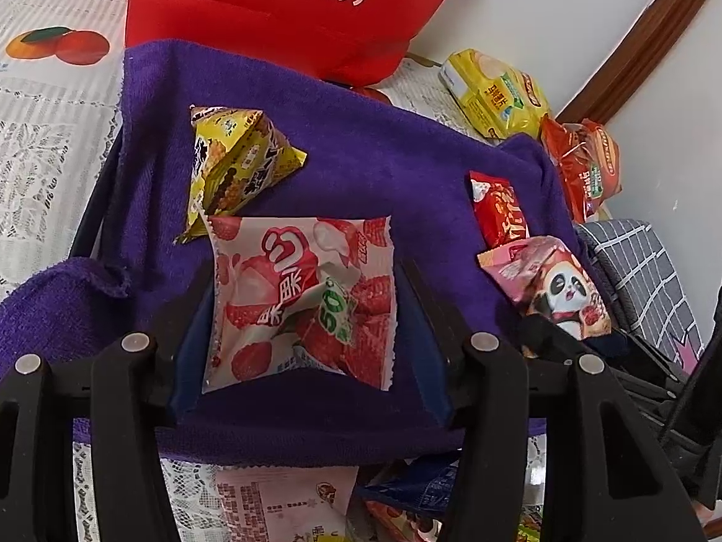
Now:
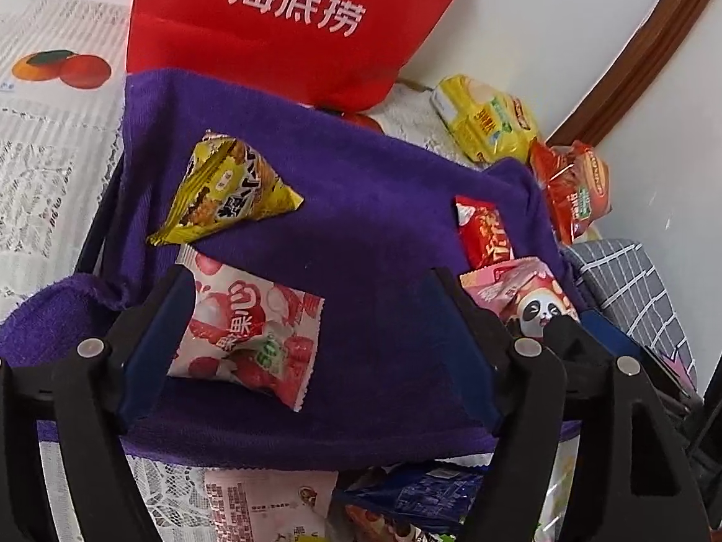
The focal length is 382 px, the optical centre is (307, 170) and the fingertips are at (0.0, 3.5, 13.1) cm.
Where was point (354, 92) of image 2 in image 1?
[362, 65]
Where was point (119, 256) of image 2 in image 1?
[119, 237]
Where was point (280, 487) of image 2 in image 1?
[297, 484]
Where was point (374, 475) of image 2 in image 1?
[393, 468]
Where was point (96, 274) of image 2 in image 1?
[94, 257]
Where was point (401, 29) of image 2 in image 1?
[411, 0]
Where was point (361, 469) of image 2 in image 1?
[382, 462]
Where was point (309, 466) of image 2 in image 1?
[327, 461]
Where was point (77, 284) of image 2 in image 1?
[73, 269]
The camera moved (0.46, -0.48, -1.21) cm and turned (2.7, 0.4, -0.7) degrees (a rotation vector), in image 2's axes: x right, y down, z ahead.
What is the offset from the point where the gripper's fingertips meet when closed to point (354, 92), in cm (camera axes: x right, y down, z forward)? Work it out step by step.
Same point in image 1: (362, 65)
Lens distortion: small
Corrected for the turn = (362, 65) rotated by (-2.7, -0.4, 0.7) degrees = (360, 85)
Parallax in y = 85 − 92 = -7 px, too small to triangulate
Depth by eye ≈ 31.8 cm
Right of the camera = (x − centre x) × depth / focal length = (354 − 307) × 31.8 / 382 = 3.9 cm
Down from the camera = (y − centre y) × depth / focal length = (92 − 170) × 31.8 / 382 = -6.5 cm
Offset = (right, down, depth) − fingertips = (3.9, -6.5, 31.8) − (0.0, 3.5, 13.1) = (3.9, -10.0, 18.7) cm
Between the fingers? no
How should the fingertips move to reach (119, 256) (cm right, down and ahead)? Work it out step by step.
Same point in image 1: (119, 237)
Lens distortion: too large to triangulate
Depth by eye ≈ 15.7 cm
Right of the camera ≈ -8.6 cm
Down from the camera ≈ 3.9 cm
Offset = (right, down, depth) − fingertips = (-8.6, 3.9, 15.7) − (0.0, 3.5, 13.1) = (-8.6, 0.4, 2.6) cm
Between the fingers? no
